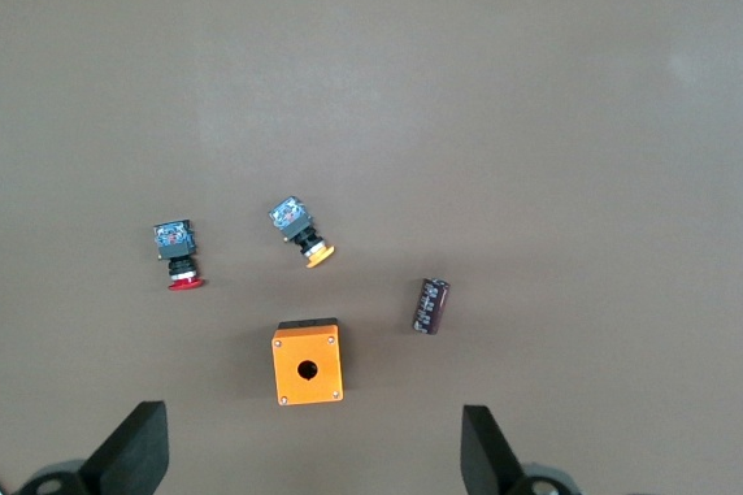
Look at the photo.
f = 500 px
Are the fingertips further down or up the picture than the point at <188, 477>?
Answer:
up
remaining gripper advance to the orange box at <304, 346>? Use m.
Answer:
0.378 metres
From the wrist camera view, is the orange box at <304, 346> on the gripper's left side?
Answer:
yes
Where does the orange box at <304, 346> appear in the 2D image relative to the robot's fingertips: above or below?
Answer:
above
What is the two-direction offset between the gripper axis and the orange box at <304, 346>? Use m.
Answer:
left 0.038 metres, then down 0.107 metres
